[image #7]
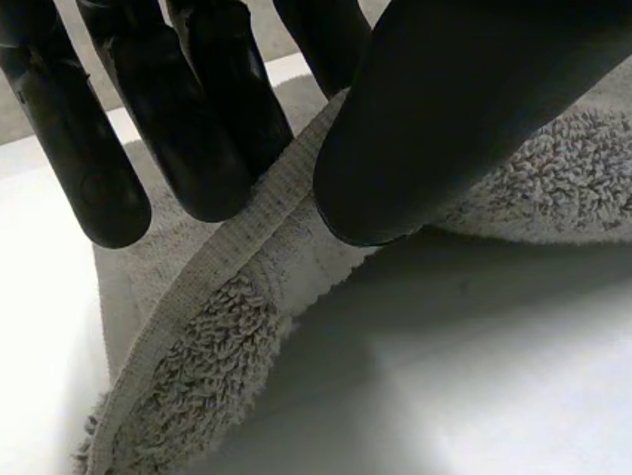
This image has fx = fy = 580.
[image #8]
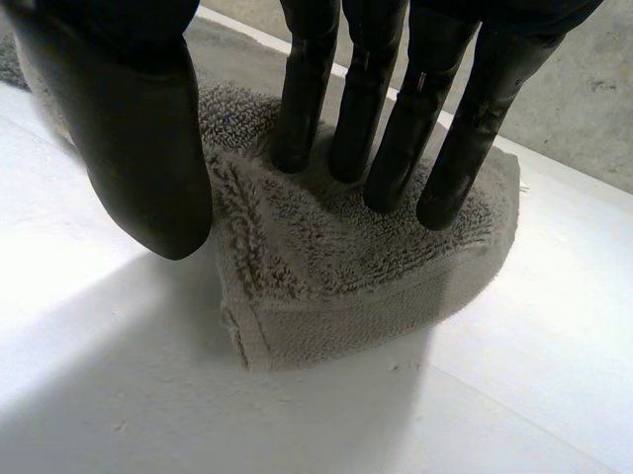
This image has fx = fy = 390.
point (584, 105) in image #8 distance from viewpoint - 52.3 cm
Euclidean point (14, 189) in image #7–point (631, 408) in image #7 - 45.0 cm
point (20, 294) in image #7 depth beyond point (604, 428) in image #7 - 11.4 cm
